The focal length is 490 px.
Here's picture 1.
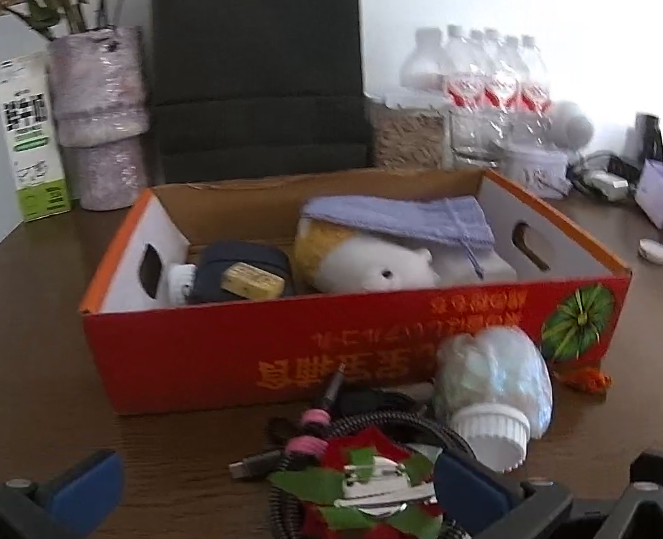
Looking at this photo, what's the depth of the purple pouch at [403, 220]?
38.2 cm

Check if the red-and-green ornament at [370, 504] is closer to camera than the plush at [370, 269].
yes

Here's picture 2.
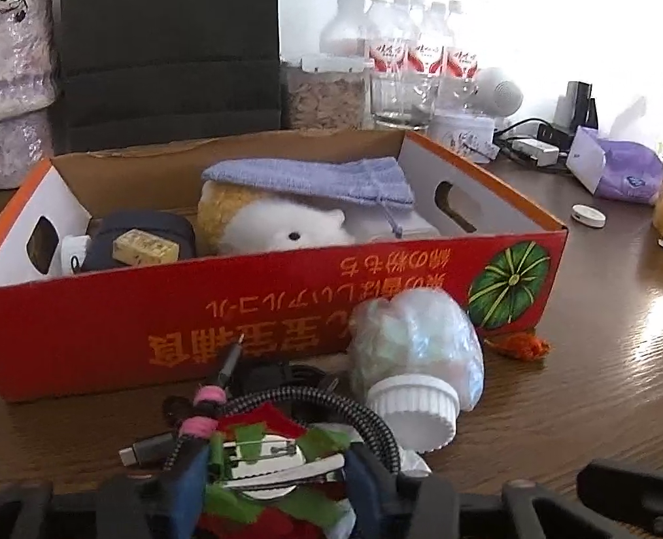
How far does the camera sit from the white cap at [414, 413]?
18.4 cm

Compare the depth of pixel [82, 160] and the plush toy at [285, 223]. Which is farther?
pixel [82, 160]

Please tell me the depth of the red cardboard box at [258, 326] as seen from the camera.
23.1 cm

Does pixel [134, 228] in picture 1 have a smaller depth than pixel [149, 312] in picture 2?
no

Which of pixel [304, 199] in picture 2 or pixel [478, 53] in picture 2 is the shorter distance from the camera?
pixel [304, 199] in picture 2

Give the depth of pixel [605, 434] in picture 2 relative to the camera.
22.2 cm

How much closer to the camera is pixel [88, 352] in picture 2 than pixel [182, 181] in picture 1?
38.6 cm

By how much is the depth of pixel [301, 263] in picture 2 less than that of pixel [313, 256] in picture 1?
13.7 cm

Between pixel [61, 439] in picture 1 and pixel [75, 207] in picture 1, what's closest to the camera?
pixel [61, 439] in picture 1

